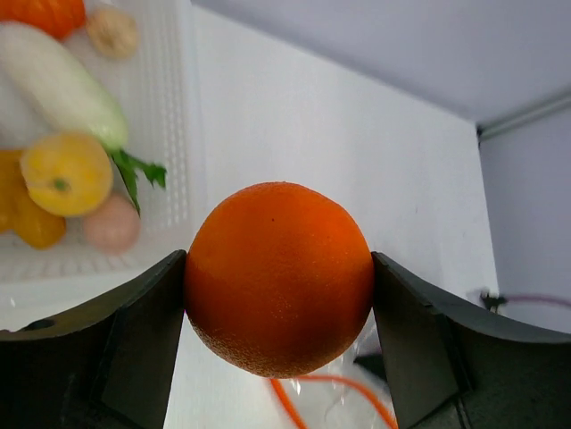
(1) What's the range from the camera to the point at <415, 39>?
[1] 140.7cm
[2] 31.3cm
[3] 51.6cm
[4] 85.2cm
Solution: 3
(2) From where this photo was taken, how far away is the yellow fruit at <68, 175>?
[1] 25.6cm
[2] 6.8cm
[3] 13.1cm
Solution: 1
(3) Is the white basket at <170, 134> or the point at <366, 349> the nearer one?
[1] the white basket at <170, 134>
[2] the point at <366, 349>
Solution: 1
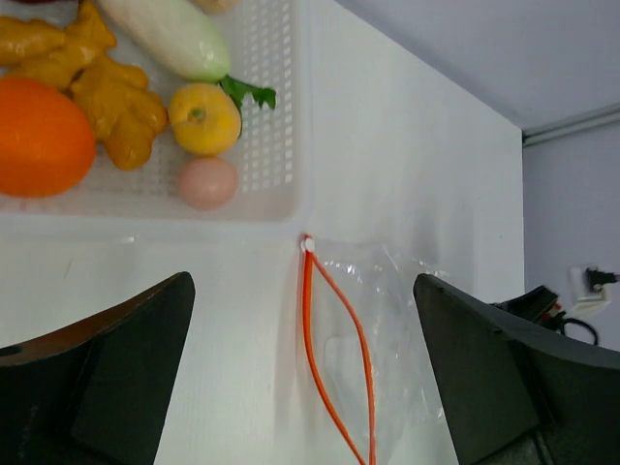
(4) What's the range from the camera to the white radish at <166, 33>?
[1] 50.3cm
[2] 30.5cm
Solution: 2
(5) From where this photo was taken, how far away is the yellow fruit at <204, 118>?
[1] 30.8cm
[2] 19.7cm
Solution: 1
(6) Is the point at <247, 403> or the point at <97, 197> the nearer one?
[1] the point at <97, 197>
[2] the point at <247, 403>
Solution: 1
